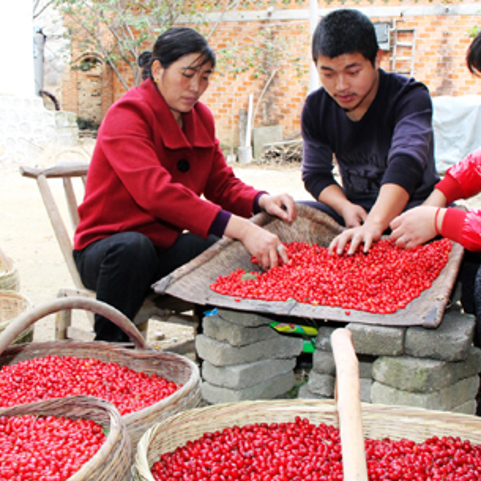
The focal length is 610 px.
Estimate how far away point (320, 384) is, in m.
2.510
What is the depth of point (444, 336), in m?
2.068
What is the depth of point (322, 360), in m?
2.500
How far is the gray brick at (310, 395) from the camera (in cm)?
258.2
